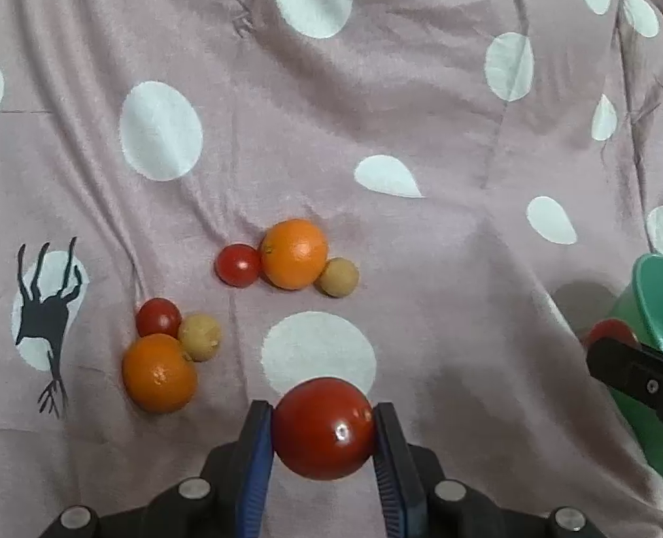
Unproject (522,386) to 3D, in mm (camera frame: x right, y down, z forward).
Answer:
(123, 72, 229)

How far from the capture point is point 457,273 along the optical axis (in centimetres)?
29.0

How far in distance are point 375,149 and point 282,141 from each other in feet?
0.286

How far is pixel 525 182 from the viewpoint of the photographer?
401mm

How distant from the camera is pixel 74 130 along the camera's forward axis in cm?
21.1

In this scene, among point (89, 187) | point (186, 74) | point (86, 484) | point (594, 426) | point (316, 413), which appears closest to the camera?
point (316, 413)

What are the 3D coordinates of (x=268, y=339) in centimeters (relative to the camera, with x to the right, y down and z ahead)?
(-3.8, 4.3, 23.9)

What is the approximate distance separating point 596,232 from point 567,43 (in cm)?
22.3

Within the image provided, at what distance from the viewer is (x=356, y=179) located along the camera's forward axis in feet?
1.074

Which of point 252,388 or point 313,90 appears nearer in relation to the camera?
point 252,388

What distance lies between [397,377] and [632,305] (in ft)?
0.542

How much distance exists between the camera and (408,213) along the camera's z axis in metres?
0.300

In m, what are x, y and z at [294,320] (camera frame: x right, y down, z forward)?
(-0.023, 0.033, 0.252)

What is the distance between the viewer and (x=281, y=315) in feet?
0.831

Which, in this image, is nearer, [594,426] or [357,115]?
[594,426]

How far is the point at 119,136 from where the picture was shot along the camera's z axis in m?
0.237

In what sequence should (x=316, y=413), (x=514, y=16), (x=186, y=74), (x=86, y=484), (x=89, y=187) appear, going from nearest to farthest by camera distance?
(x=316, y=413)
(x=86, y=484)
(x=89, y=187)
(x=186, y=74)
(x=514, y=16)

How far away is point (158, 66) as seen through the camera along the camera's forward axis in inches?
9.40

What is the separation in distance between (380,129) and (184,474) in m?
0.299

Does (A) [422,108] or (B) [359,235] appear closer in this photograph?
(B) [359,235]

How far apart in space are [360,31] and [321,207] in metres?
0.150

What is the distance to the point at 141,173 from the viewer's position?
0.245 meters

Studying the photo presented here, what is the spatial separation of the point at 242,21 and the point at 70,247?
202 millimetres
